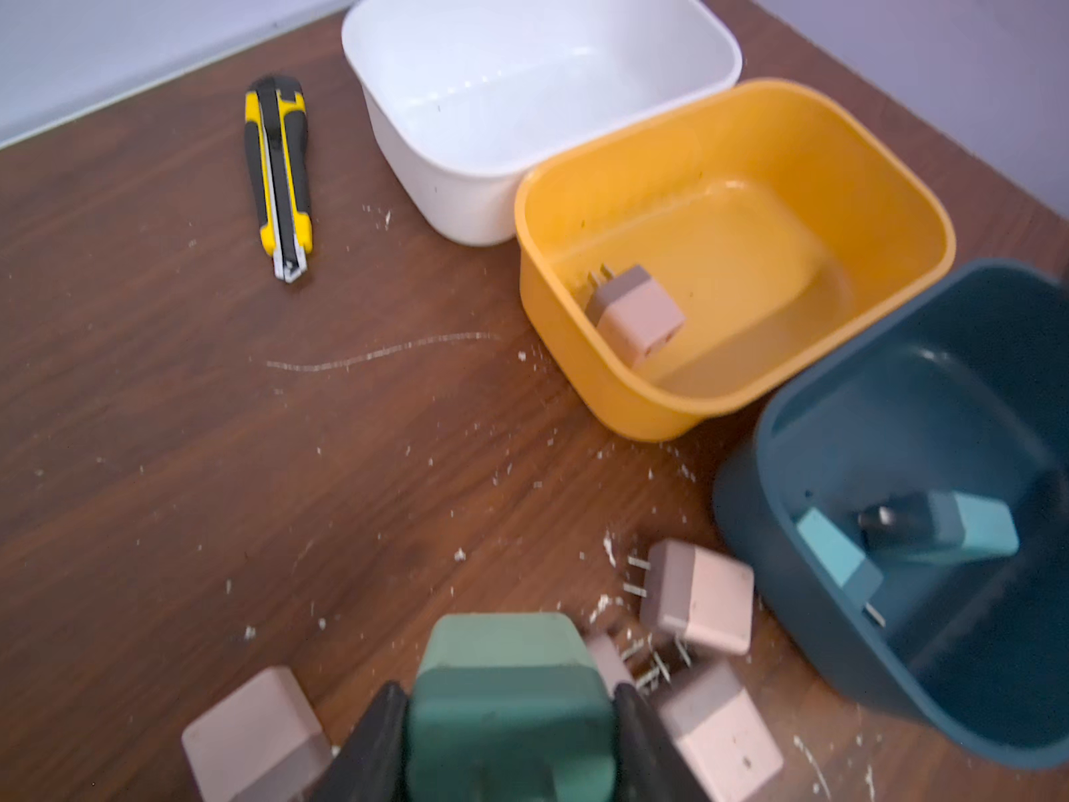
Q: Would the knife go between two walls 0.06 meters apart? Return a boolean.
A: true
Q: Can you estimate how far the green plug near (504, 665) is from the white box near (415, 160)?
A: 0.269 meters
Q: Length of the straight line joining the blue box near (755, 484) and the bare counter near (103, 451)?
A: 0.324 meters
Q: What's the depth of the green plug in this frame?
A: 0.086 meters
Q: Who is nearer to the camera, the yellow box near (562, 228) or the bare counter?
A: the bare counter
